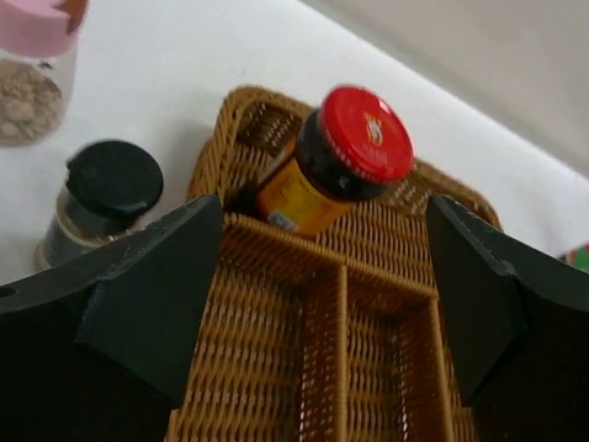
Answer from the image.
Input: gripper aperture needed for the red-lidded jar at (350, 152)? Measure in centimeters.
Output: ~5.4 cm
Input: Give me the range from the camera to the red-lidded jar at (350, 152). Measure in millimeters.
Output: ~261 mm
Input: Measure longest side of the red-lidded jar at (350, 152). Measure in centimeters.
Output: ~10.2 cm
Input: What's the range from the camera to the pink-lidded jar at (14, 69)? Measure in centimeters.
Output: ~25.5 cm
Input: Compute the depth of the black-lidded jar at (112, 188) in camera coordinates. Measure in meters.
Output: ~0.210 m
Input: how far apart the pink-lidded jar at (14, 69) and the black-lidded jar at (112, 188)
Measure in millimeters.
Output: ~107 mm
